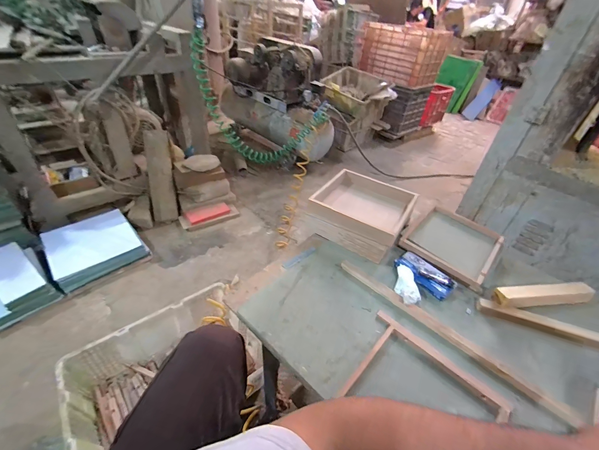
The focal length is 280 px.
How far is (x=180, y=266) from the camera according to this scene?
1.24m

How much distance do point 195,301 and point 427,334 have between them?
2.421 ft

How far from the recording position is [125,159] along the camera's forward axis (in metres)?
1.41

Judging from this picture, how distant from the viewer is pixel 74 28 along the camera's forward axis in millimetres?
1125

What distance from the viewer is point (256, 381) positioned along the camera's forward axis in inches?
29.47

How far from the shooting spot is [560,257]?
3.333 ft

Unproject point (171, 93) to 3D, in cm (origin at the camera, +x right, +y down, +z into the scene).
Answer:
(-79.6, -81.9, 174.9)

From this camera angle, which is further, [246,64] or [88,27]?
[246,64]

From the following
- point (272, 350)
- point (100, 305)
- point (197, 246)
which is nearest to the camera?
point (272, 350)

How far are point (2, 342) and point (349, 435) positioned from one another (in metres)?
1.25

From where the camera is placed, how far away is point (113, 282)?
1.14 m

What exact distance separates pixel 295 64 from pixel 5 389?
74.38 inches

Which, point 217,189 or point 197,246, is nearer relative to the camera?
point 197,246

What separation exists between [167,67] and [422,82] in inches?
78.40

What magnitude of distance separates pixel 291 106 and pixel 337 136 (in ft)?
1.77

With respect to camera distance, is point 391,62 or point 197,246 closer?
point 197,246

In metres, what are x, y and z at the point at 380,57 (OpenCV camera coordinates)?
(0.690, -1.434, 2.404)

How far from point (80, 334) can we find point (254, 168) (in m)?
1.33

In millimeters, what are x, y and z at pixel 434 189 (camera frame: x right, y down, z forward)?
(1028, -269, 2135)

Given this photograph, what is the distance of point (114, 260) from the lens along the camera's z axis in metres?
1.16

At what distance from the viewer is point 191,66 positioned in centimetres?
132.9

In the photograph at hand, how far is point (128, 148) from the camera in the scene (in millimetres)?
1397

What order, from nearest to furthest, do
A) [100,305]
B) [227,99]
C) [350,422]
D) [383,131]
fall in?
1. [350,422]
2. [100,305]
3. [227,99]
4. [383,131]
